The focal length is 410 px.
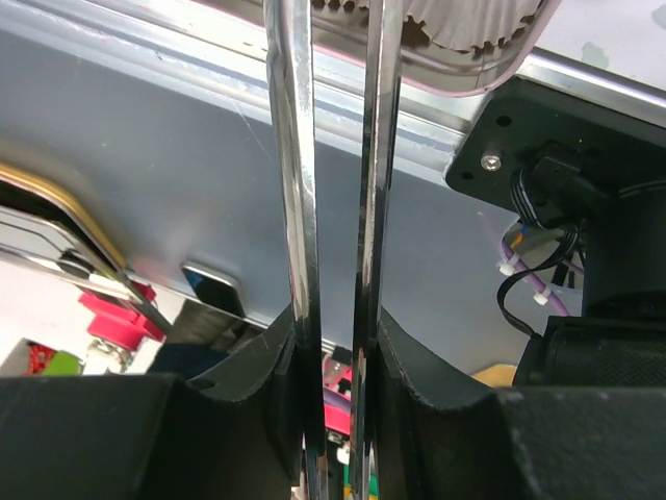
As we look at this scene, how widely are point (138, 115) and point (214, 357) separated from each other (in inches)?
29.89

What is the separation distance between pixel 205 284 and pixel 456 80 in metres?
0.467

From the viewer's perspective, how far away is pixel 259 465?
0.064 meters

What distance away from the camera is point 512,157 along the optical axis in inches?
7.74

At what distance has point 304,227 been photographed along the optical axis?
0.078 meters

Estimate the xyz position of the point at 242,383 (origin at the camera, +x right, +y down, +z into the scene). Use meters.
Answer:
(-0.017, 0.022, 0.071)

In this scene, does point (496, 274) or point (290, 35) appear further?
point (496, 274)

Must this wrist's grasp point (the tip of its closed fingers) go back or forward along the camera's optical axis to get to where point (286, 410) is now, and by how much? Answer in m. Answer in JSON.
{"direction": "back", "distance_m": 0.065}

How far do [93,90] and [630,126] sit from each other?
307 millimetres

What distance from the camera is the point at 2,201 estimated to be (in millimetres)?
439

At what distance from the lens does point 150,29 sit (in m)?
0.210

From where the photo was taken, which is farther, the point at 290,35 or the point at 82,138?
the point at 82,138

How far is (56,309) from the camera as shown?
1.919 meters

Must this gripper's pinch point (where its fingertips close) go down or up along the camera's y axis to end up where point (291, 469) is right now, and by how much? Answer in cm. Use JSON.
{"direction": "down", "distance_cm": 3.1}

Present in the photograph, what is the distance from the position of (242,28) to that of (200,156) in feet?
0.405

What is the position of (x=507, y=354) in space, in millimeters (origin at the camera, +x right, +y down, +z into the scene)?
(168, 100, 414)

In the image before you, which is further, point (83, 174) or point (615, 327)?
point (83, 174)

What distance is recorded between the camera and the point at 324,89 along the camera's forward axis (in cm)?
20.6

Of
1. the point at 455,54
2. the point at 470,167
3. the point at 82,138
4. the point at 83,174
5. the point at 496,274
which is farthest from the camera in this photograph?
the point at 83,174

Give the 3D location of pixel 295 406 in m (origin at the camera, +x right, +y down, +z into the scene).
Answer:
(-0.011, 0.036, 0.098)

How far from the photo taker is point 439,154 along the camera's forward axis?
0.217 meters

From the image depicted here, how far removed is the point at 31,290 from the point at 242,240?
1999mm

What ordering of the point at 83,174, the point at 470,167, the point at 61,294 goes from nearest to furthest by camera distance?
the point at 470,167 → the point at 83,174 → the point at 61,294

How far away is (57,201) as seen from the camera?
42.8 centimetres

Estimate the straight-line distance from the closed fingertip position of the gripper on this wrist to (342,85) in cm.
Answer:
11.3

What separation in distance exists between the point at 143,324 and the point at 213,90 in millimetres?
757

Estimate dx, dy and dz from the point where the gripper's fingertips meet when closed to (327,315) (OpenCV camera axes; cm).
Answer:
(-1.6, 5.4, 35.2)
